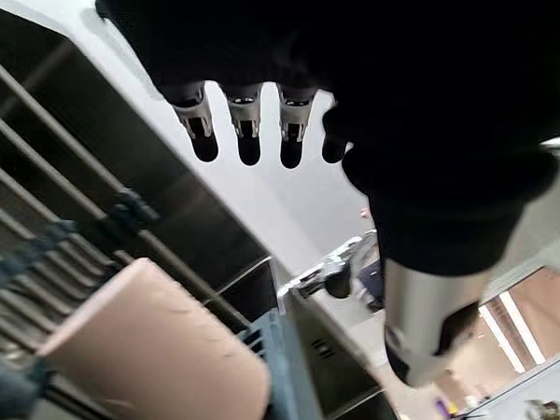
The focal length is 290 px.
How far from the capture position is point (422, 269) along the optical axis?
0.125 metres

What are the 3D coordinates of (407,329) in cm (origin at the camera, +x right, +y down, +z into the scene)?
(7.4, 6.9, 16.4)

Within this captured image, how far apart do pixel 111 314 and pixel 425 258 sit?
0.528 ft

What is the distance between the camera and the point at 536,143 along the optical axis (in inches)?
2.84

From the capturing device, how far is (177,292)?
19.2cm

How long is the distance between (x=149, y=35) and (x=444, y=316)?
17.0 cm

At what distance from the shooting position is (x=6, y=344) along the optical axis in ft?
0.493

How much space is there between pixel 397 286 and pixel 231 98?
5.20 inches

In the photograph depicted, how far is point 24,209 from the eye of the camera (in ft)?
0.752

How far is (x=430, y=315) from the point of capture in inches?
5.73

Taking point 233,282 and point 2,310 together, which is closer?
point 2,310

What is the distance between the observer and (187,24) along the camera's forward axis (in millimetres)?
78

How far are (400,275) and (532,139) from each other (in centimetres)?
8.3

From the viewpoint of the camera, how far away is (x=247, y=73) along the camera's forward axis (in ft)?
0.296

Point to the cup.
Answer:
(153, 358)

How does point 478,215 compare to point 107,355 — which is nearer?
point 478,215

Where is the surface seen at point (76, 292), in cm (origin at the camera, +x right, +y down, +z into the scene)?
(-14.0, 5.7, 20.3)

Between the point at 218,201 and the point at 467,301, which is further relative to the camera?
the point at 218,201
